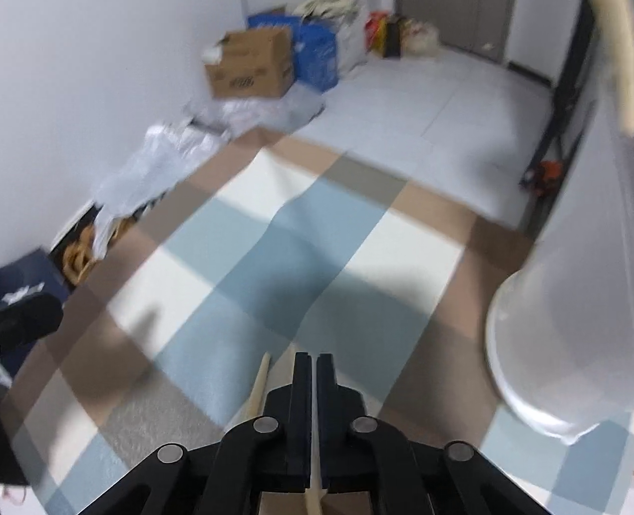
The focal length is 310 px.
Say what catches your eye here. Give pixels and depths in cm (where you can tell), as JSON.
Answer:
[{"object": "white utensil holder", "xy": [595, 295]}, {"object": "checked tablecloth", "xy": [254, 255], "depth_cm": 20.6}]

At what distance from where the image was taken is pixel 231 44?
0.786m

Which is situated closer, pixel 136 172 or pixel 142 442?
pixel 142 442

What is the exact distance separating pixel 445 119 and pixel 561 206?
1.152m

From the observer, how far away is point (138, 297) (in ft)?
0.625

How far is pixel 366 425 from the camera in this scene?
0.243 ft

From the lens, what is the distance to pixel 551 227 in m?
0.115

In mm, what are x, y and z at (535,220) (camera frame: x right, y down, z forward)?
(633, -120, 731)

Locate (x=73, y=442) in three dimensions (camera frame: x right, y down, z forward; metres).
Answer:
(-0.162, 0.118, 0.128)

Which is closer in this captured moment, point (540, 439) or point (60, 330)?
point (540, 439)

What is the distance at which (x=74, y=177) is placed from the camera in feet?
2.286

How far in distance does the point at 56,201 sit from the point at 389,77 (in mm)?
1451

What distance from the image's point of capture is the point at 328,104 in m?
1.120

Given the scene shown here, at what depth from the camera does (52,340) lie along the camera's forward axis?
6.66 inches

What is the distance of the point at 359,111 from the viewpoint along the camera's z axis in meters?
1.080

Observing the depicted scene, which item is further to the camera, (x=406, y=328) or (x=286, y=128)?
(x=286, y=128)

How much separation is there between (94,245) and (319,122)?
0.826m

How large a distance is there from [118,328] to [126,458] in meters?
0.088
